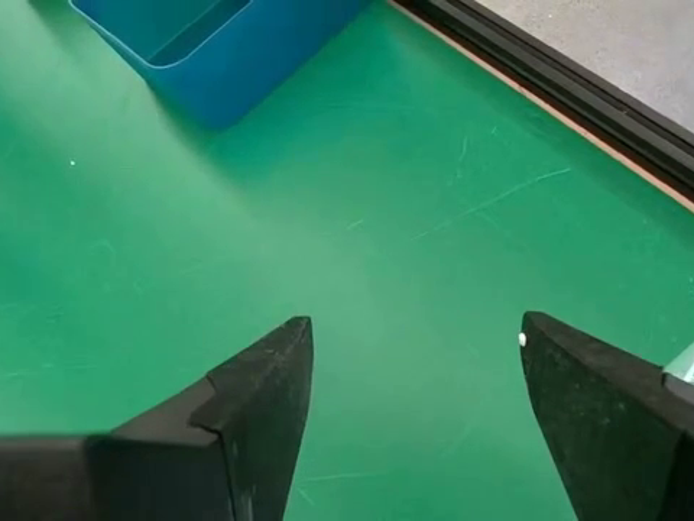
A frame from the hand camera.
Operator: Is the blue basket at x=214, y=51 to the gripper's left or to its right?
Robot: left
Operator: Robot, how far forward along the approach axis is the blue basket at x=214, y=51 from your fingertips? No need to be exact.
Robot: 8 in
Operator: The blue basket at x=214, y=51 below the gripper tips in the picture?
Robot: no
